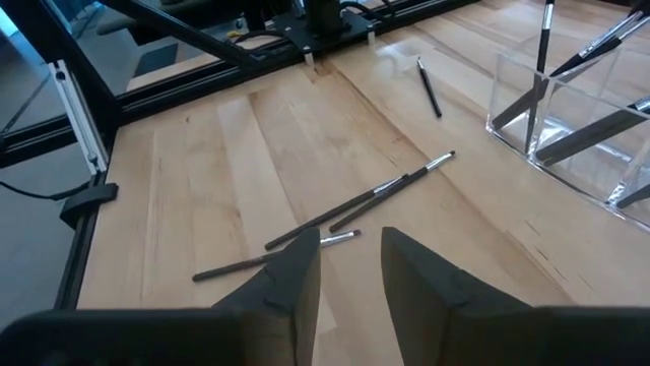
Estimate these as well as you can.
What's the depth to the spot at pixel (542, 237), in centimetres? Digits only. 23.4
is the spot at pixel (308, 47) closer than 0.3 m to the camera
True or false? False.
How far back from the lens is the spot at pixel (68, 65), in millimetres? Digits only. 417
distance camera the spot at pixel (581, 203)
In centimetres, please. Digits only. 24.7
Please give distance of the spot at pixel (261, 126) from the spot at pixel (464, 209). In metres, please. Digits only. 0.257
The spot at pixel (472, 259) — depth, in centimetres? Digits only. 23.3
